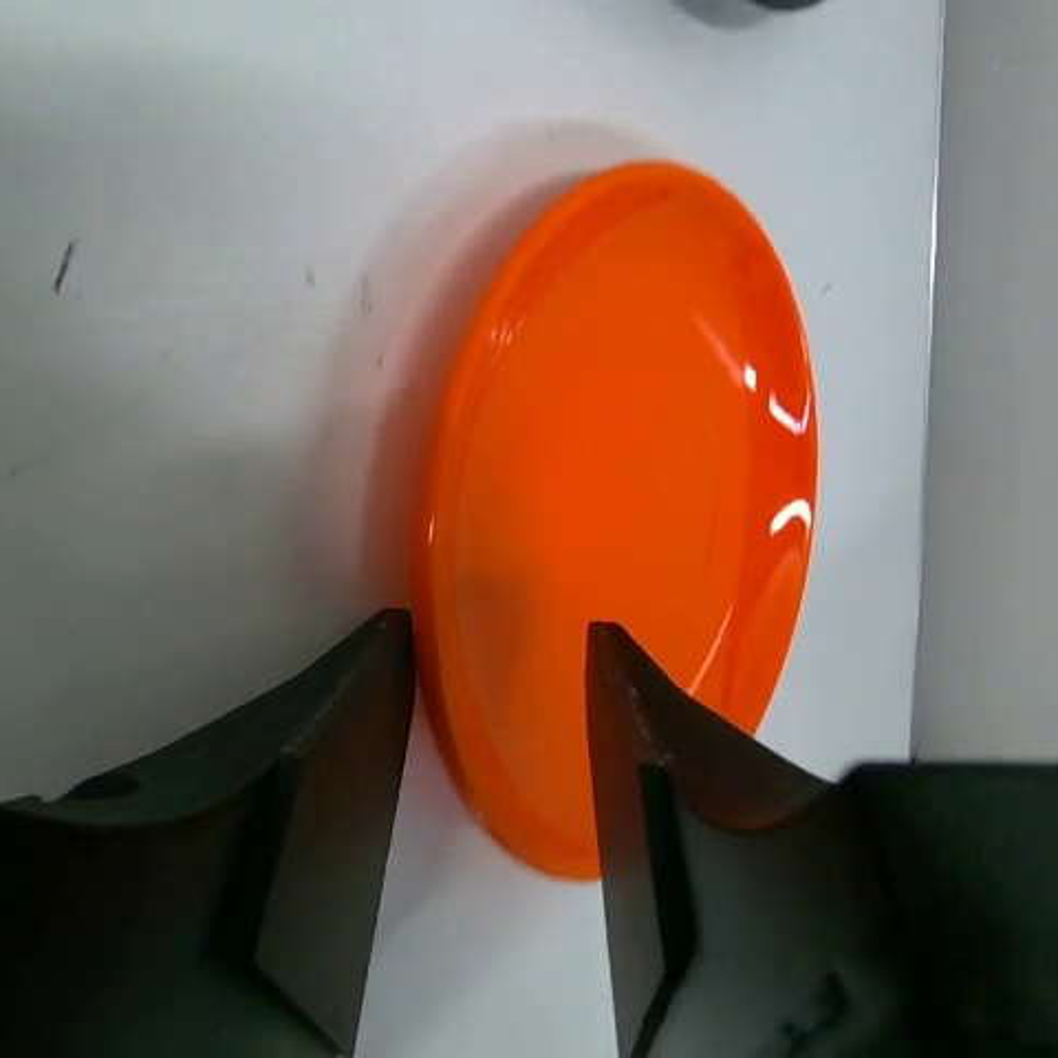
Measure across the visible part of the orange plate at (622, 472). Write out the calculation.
Actual span ≈ 14.6 cm
Opposite edges: (556, 874), (679, 168)
Apparent span = sqrt((679 - 556)^2 + (874 - 168)^2) = 717 px
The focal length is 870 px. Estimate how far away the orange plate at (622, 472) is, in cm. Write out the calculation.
Distance from the camera = focal length * actual span / apparent span = 870 * 14.6 / 717 = 17.7 cm
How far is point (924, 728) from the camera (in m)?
0.507
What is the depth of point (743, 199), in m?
0.227
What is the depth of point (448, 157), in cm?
14.7
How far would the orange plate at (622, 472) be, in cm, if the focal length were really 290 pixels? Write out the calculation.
Distance from the camera = focal length * actual span / apparent span = 290 * 14.6 / 717 = 5.9 cm
